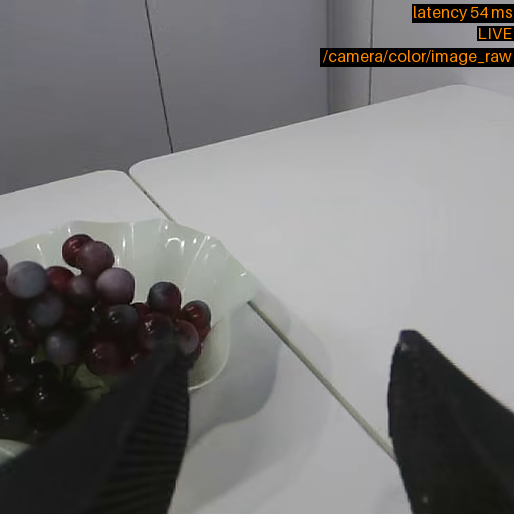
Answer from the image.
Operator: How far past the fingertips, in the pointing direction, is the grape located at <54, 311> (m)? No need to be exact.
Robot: 0.13 m
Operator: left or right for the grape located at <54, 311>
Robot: left
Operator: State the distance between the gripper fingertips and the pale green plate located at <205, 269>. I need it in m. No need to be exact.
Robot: 0.26 m
